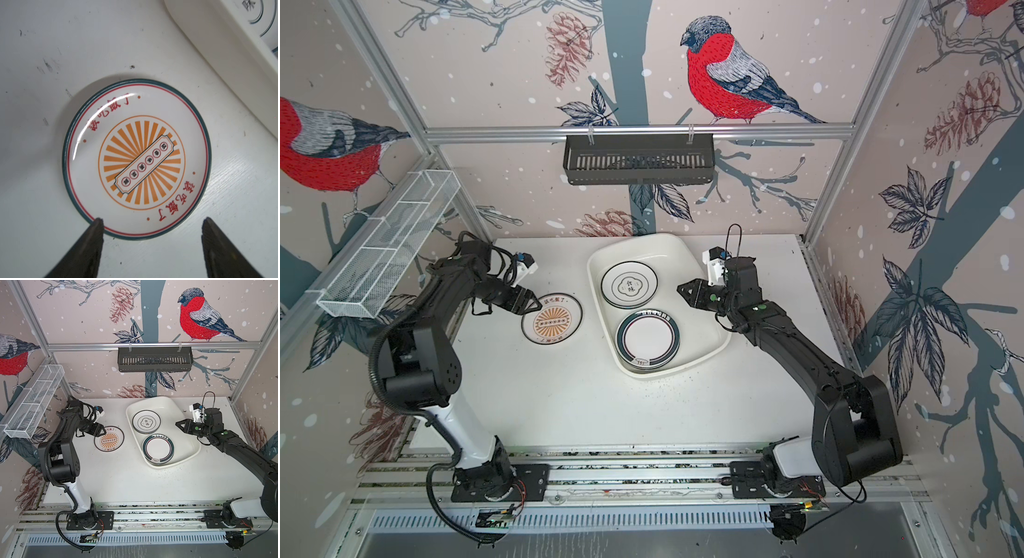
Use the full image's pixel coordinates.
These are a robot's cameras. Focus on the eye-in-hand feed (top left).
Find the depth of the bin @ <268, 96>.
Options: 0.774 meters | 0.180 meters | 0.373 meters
0.180 meters

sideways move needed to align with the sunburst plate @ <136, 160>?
left: 0.018 meters

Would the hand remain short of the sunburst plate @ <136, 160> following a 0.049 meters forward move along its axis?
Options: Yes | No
Yes

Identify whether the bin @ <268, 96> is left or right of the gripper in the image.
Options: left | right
right

